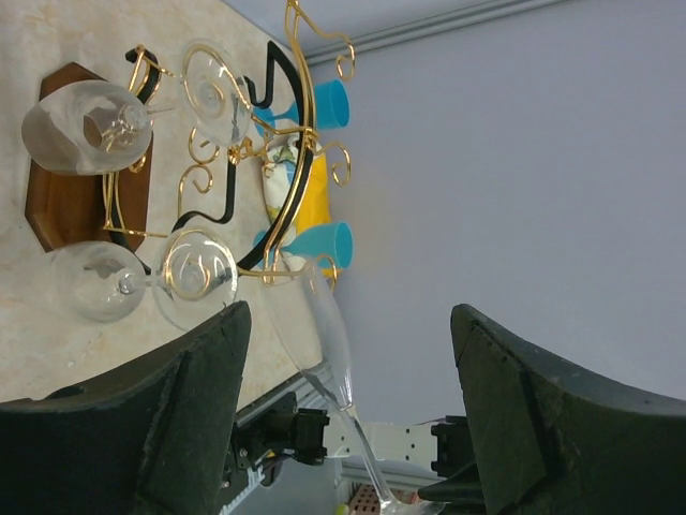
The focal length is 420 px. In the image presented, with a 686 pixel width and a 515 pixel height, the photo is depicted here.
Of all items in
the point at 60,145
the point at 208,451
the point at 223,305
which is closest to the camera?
the point at 208,451

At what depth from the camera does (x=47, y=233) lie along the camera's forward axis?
1.396 feet

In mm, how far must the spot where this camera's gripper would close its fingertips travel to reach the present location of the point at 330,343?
195

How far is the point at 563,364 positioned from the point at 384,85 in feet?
3.14

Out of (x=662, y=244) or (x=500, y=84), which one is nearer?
(x=662, y=244)

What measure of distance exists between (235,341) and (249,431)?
2.143 ft

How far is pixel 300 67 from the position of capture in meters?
0.38

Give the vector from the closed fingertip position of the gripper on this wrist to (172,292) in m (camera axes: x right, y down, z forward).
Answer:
(-0.111, 0.002, 0.111)

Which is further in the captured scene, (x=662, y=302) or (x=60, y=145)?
(x=662, y=302)

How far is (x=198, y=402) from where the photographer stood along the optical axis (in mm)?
99

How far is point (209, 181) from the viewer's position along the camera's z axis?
0.66 m

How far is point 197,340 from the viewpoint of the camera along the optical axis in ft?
0.35

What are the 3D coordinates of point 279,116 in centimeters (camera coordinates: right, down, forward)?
(-13.4, -27.5, 81.0)

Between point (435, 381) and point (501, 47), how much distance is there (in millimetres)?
731

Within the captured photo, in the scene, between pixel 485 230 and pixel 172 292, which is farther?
pixel 485 230

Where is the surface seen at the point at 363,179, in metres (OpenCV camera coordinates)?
(0.036, -0.185, 0.988)

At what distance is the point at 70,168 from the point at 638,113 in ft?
2.96

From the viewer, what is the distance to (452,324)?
0.14 metres

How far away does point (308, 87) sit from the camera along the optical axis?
38.0cm

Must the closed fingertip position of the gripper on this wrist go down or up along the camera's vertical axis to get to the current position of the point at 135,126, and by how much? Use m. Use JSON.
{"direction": "up", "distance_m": 0.122}

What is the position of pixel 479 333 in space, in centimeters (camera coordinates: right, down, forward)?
(3.6, 2.0, 11.4)

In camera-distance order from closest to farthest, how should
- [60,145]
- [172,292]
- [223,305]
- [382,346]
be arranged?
[172,292]
[223,305]
[60,145]
[382,346]

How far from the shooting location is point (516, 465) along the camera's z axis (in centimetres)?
8.9

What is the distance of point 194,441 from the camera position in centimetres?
9.7

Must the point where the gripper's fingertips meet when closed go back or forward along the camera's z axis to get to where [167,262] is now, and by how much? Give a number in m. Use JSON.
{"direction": "forward", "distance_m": 0.110}

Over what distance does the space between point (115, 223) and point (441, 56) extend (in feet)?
2.44

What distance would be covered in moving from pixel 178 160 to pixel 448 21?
63.4 cm
